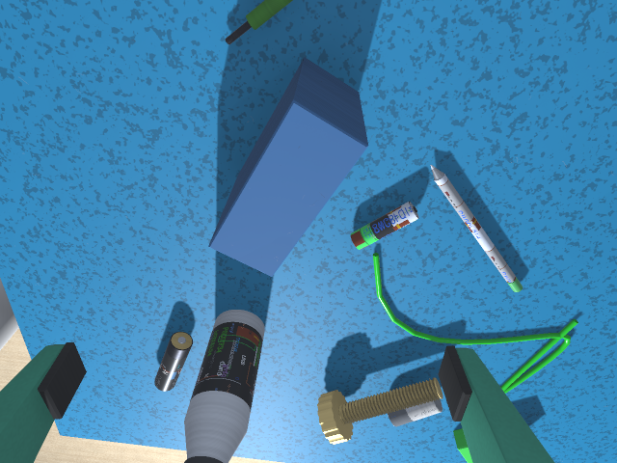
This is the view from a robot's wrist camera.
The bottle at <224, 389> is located 21.7cm from the end effector's fingertips.
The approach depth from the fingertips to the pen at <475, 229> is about 17.8cm.
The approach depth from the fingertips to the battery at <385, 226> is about 17.6cm.
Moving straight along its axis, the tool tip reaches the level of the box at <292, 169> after 10.6cm.
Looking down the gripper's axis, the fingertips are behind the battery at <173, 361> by 18.2cm.
